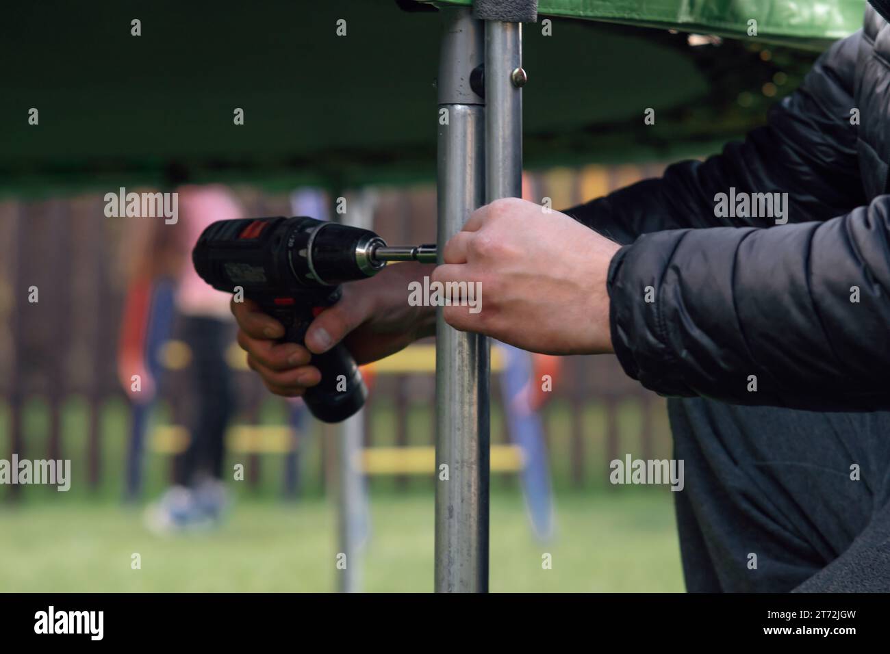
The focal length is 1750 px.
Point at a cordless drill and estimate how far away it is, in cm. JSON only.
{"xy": [300, 286], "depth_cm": 172.2}
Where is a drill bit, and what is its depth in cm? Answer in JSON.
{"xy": [405, 253], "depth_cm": 161.5}
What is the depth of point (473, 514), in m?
1.523
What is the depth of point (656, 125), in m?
2.262
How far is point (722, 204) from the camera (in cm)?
185.6
